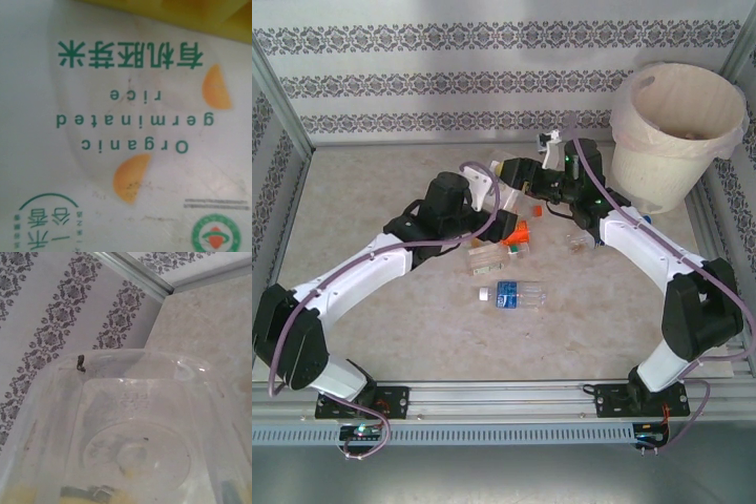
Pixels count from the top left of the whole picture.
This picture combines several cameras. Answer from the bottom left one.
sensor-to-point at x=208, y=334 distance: 56 centimetres
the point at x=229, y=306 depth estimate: 54 centimetres
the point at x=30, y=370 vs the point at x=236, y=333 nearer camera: the point at x=236, y=333
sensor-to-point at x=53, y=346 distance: 70 centimetres
